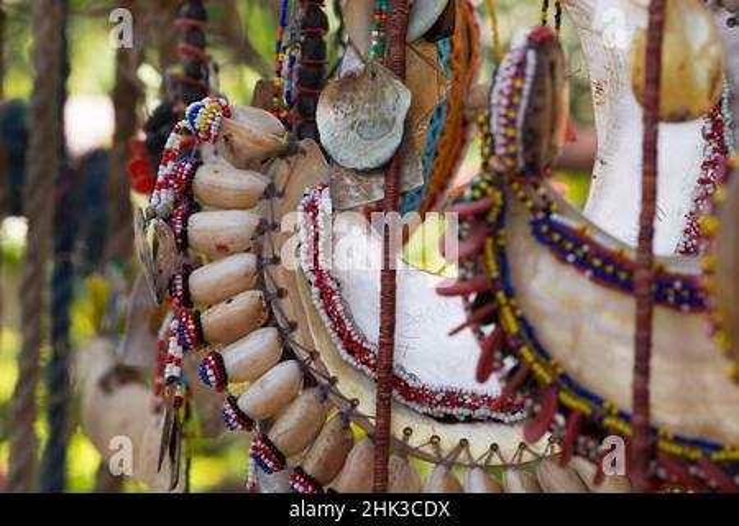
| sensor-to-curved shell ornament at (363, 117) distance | 740 mm |
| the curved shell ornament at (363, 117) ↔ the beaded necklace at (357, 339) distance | 91 mm |
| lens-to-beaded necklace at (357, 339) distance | 766 mm |
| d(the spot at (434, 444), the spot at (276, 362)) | 73 mm |
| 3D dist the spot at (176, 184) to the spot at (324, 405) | 109 mm |
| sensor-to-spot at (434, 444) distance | 759 mm |
